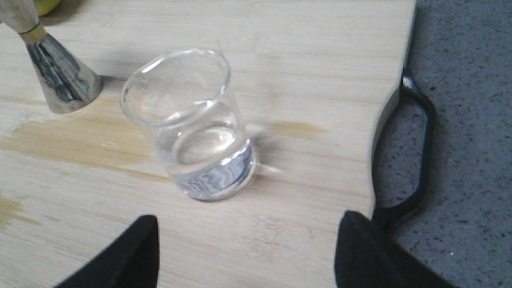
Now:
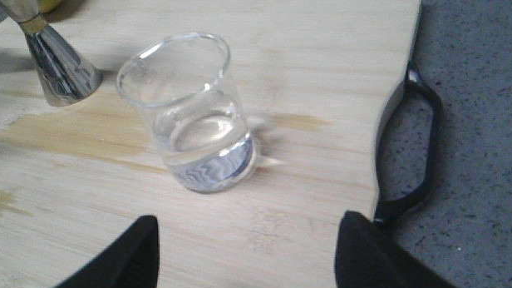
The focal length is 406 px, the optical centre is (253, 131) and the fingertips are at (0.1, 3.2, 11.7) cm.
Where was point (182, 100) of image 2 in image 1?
[185, 117]
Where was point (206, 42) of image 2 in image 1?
[207, 57]
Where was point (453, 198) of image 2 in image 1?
[446, 204]
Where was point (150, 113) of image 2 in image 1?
[153, 129]
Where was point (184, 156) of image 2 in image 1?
[187, 167]
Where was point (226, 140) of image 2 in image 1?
[228, 151]
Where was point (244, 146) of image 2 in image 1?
[244, 155]
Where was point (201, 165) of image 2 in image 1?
[203, 174]
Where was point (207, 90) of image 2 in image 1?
[209, 107]
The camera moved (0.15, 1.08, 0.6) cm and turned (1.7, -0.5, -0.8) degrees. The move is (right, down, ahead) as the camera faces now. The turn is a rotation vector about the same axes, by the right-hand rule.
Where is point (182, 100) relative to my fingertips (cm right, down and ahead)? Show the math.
Same point in image 1: (185, 117)
Lens distortion: small
Corrected for the turn = (185, 117) rotated by (-1.7, 0.5, 0.8) degrees = (189, 128)
Disparity in y = 128 − 100 = 28 px
Pixels from centre = 128 − 131 = -3 px
Depth = (focal length × move down − pixels from centre × move ahead) / disparity = (406 × 1.08 − (-3) × 0.6) / 28 = (438.48 − (-1.8)) / 28 = 440.28 / 28 = 15.7 cm
Right of the camera = (x − centre x) × depth / focal length = (182 − 253) × 15.7 / 406 = -2.7 cm
Down from the camera = (y − centre y) × depth / focal length = (100 − 131) × 15.7 / 406 = -1.2 cm
From the fingertips = (right, down, depth) − fingertips = (-2.7, -1.2, 15.7) − (0.1, 3.2, 11.7) = (-2.8, -4.4, 4.0) cm
Between the fingers? no
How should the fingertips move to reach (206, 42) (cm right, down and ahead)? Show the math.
Same point in image 1: (207, 57)
Lens distortion: small
Corrected for the turn = (207, 57) rotated by (-1.7, 0.5, 0.8) degrees = (212, 69)
Disparity in y = 69 − 42 = 27 px
Pixels from centre = 69 − 131 = -62 px
Depth = (focal length × move down − pixels from centre × move ahead) / disparity = (406 × 1.08 − (-62) × 0.6) / 27 = (438.48 − (-37.2)) / 27 = 475.68 / 27 = 17.6 cm
Right of the camera = (x − centre x) × depth / focal length = (206 − 253) × 17.6 / 406 = -2.0 cm
Down from the camera = (y − centre y) × depth / focal length = (42 − 131) × 17.6 / 406 = -3.9 cm
From the fingertips = (right, down, depth) − fingertips = (-2.0, -3.9, 17.6) − (0.1, 3.2, 11.7) = (-2.1, -7.1, 5.9) cm
Between the fingers? no
